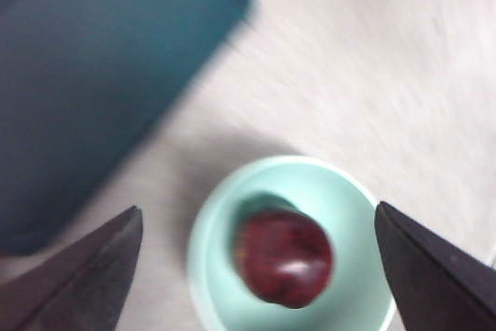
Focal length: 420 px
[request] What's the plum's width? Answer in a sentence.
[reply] To grasp the plum, the gripper must open about 0.056 meters.
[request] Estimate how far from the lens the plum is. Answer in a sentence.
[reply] The z-distance from the camera to the plum is 0.236 meters.
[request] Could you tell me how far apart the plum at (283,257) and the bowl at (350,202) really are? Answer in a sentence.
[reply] The distance separating the plum and the bowl is roughly 0.061 meters.
